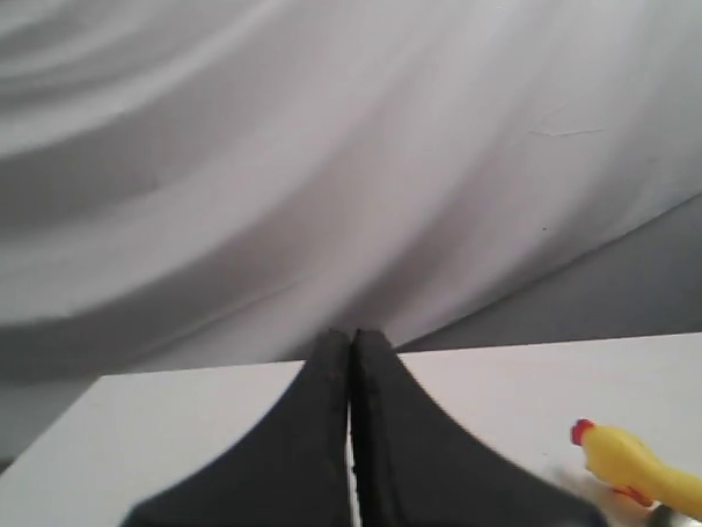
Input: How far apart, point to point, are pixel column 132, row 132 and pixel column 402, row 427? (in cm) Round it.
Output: 93 centimeters
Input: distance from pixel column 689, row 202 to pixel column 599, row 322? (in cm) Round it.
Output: 24 centimeters
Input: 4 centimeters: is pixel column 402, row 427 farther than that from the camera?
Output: yep
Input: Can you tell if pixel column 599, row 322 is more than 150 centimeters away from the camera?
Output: nope
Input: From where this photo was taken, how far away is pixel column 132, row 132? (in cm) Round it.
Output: 91 centimeters
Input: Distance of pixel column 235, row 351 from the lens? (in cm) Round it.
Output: 104 centimeters
